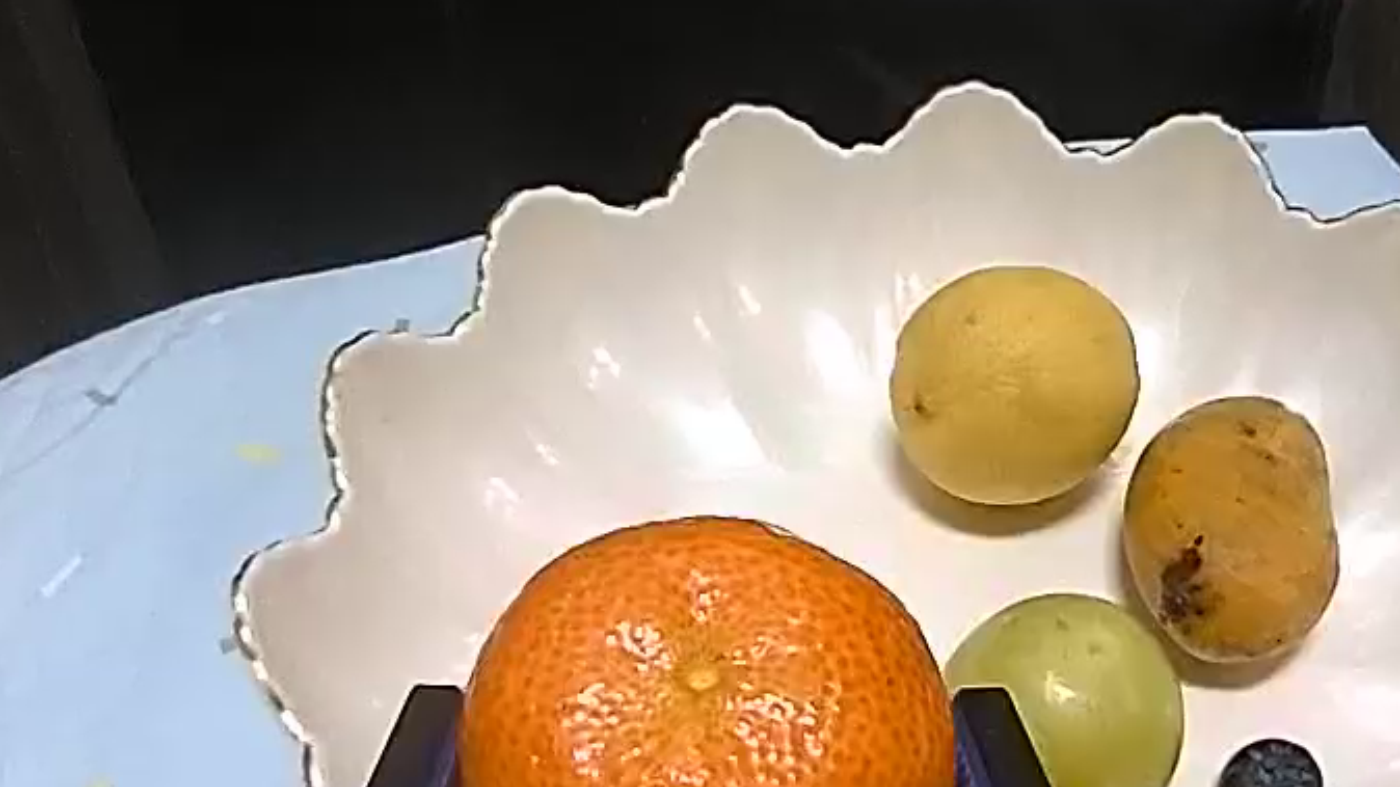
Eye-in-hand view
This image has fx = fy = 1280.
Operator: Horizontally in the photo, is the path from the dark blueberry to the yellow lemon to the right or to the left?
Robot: left
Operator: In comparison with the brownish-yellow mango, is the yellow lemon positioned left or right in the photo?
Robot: left
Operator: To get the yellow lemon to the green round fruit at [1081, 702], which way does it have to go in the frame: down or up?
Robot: down
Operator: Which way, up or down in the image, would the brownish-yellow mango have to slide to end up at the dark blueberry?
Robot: down
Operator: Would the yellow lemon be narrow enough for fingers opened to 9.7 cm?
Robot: yes
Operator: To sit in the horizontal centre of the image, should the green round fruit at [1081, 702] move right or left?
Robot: left
